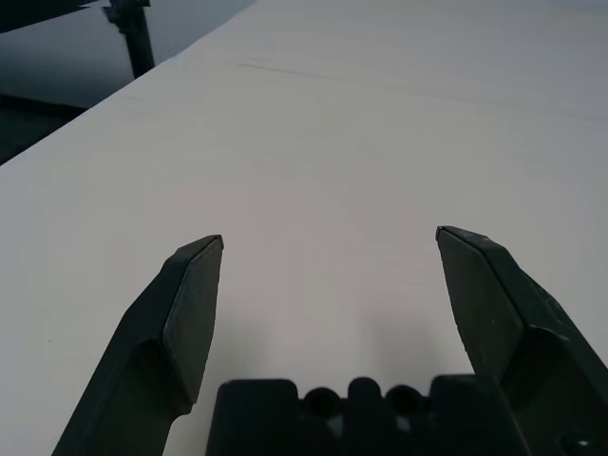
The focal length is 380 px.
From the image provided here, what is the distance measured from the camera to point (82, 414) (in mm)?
62

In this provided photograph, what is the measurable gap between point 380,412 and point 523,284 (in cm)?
4.8

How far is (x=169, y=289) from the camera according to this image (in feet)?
0.288

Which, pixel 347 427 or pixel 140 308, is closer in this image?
pixel 347 427

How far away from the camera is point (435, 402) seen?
0.062m

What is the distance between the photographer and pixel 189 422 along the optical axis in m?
0.139

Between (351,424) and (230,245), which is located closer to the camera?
(351,424)

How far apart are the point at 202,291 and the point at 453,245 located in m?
0.075

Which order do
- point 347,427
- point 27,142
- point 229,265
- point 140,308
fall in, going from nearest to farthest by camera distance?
point 347,427 → point 140,308 → point 229,265 → point 27,142

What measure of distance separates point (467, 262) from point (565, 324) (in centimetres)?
3.2

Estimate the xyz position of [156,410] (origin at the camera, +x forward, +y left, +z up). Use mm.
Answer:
(79, 32, -39)

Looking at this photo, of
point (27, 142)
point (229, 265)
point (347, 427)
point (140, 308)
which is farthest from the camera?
point (27, 142)

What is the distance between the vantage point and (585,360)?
6.7cm

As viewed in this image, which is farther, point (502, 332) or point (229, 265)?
point (229, 265)

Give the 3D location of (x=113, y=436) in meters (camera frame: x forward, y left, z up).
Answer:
(0.064, 0.034, -0.036)

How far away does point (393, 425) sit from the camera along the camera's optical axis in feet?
0.189

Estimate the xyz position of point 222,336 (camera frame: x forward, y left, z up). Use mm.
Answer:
(168, 38, -48)

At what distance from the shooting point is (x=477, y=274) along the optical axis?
0.320 feet

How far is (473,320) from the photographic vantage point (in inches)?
3.87

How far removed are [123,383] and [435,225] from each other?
0.688 feet

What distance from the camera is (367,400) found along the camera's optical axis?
0.061 m

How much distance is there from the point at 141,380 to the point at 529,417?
0.080m
